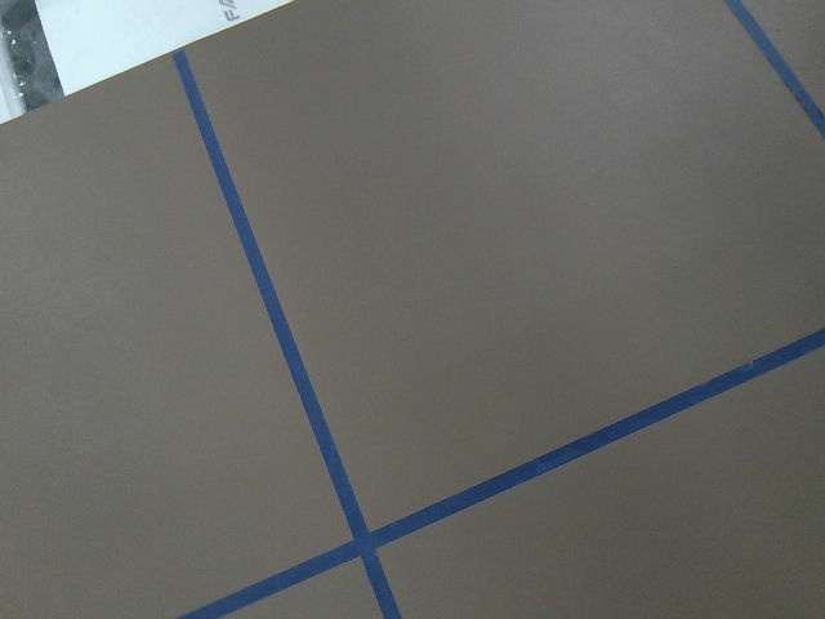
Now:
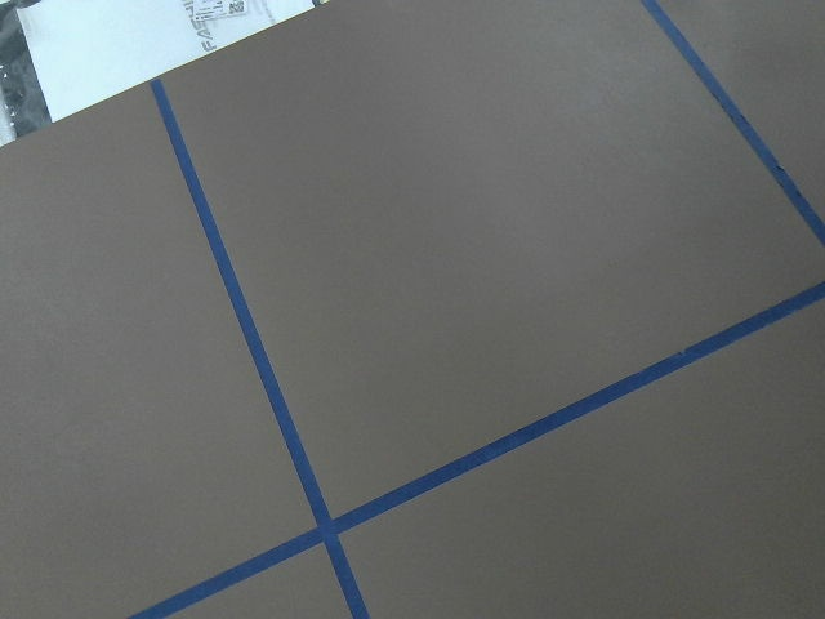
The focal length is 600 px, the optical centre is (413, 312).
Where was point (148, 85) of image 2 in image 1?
[171, 57]
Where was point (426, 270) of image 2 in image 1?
[472, 266]
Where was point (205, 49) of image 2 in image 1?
[228, 19]
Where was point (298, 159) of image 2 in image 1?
[334, 141]
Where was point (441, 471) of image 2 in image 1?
[488, 484]
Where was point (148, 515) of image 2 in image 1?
[172, 522]
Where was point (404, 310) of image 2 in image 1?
[448, 308]
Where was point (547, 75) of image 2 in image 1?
[605, 57]
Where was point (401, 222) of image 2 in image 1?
[446, 213]
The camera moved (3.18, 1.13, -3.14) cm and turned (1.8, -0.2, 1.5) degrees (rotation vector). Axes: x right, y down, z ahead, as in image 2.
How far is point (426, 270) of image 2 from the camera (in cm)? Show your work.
Match in image 1: (472, 266)
Lens distortion: small
Corrected for the turn = (472, 266) rotated by (-1.8, 0.2, -1.5) degrees = (473, 283)
Parallax in x = 473 - 426 = 47 px
Pixels from centre = 473 - 413 = 60 px
Depth = (focal length * move right - pixels from centre * move ahead) / parallax = (600 * 3.18 - 60 * (-3.14)) / 47 = (1908 - (-188.4)) / 47 = 2096.4 / 47 = 44.6 cm
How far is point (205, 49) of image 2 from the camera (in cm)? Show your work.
Match in image 1: (228, 19)
Lens distortion: small
Corrected for the turn = (228, 19) rotated by (-1.8, 0.2, -1.5) degrees = (226, 47)
Parallax in x = 226 - 205 = 21 px
Pixels from centre = 226 - 413 = -187 px
Depth = (focal length * move right - pixels from centre * move ahead) / parallax = (600 * 3.18 - (-187) * (-3.14)) / 21 = (1908 - 587.18) / 21 = 1320.82 / 21 = 62.9 cm
